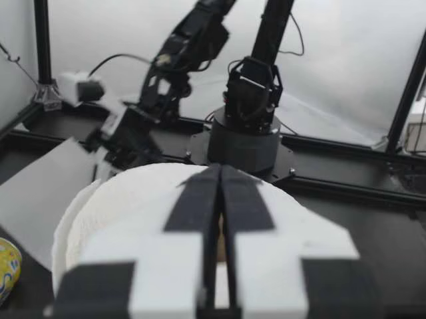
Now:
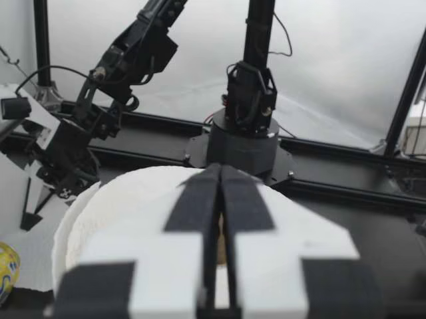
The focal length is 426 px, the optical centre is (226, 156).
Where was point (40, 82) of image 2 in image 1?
[41, 80]
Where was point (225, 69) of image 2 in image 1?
[227, 66]
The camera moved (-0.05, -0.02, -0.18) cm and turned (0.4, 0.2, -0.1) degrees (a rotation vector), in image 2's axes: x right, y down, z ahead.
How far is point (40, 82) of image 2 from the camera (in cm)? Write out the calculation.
Match in image 1: (41, 80)
Lens distortion: small
With the camera's turn undone = (41, 80) rotated by (-0.4, -0.2, 0.1) degrees = (40, 83)
Disparity in y = 83 - 82 = 1 px, too small to triangulate
Depth ≈ 78.8 cm
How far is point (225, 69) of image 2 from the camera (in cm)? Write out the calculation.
Match in image 1: (227, 66)
Lens distortion: small
With the camera's turn undone = (227, 66) rotated by (-0.4, -0.2, 0.1) degrees = (226, 69)
Disparity in x = 226 - 225 = 1 px, too small to triangulate
Depth ≈ 75.5 cm
